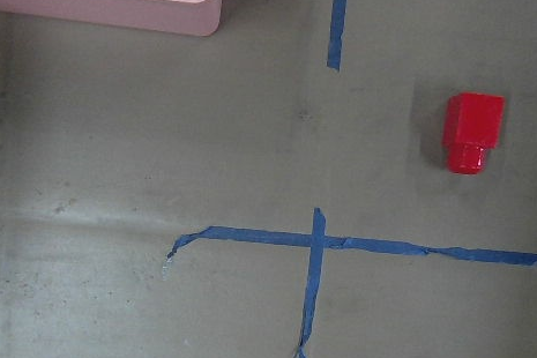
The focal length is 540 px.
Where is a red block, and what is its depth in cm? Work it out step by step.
Pixel: (475, 113)
Endpoints: (466, 174), (477, 94)
Apparent size = sqrt((477 - 466)^2 + (174 - 94)^2) = 81 px
Actual size: about 5.8 cm
Depth = focal length * actual size / apparent size = 540 * 5.8 / 81 = 38.7 cm
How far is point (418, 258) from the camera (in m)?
0.430
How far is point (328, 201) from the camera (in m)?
0.426
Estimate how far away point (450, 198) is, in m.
0.426
